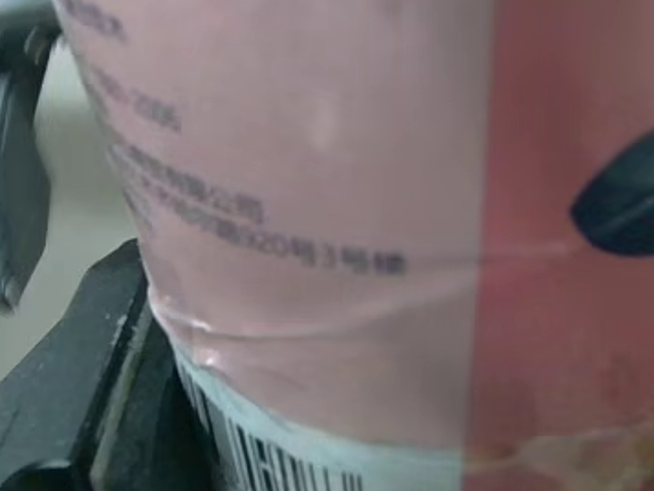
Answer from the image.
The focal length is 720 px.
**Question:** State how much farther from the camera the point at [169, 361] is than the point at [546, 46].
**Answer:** It's 2 cm deeper.

